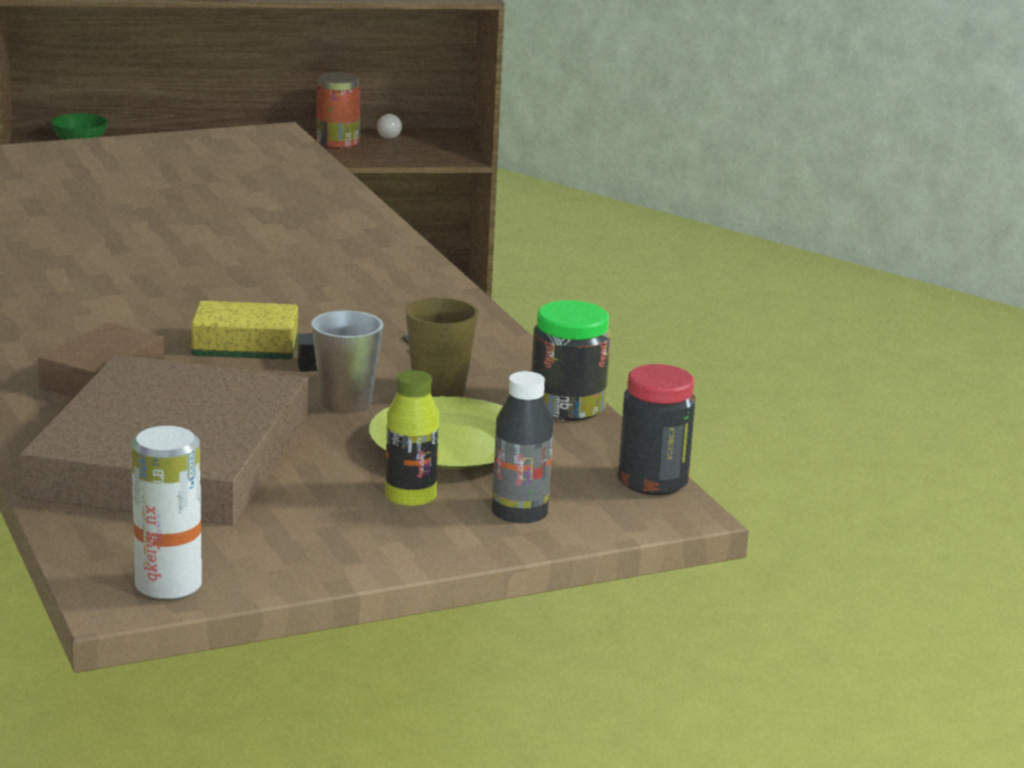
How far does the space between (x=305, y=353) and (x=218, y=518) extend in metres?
0.341

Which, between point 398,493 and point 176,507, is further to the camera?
point 398,493

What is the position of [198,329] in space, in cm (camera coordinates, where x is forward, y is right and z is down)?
(217.1, -31.7, -5.5)

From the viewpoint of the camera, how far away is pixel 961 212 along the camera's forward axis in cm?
473.6

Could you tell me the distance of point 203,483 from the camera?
183.6 centimetres

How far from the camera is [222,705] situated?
3096 millimetres

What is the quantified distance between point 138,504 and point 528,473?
1.147 ft

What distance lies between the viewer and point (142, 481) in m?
1.681

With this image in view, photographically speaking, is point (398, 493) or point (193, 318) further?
point (193, 318)

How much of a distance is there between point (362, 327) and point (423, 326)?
0.067 meters

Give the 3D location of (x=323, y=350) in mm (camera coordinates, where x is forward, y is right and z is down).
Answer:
(2044, -179, -32)

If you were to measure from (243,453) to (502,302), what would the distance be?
2745 mm

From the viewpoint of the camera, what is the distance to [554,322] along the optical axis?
80.41 inches

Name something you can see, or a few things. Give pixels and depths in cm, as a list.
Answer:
- cup (442, 342): 206.5 cm
- sponge (244, 330): 217.1 cm

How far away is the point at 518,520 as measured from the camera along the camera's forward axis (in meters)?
1.874

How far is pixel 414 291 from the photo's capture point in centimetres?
237.7

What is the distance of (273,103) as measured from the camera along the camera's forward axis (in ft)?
12.296

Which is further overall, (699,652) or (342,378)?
(699,652)
